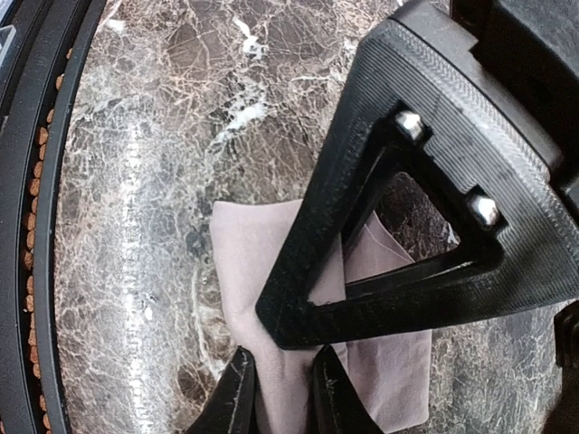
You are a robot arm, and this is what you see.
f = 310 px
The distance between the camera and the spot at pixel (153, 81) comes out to 12 centimeters.
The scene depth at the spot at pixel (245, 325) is 9 centimeters.
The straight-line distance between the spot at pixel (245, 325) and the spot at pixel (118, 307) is 5 centimeters.
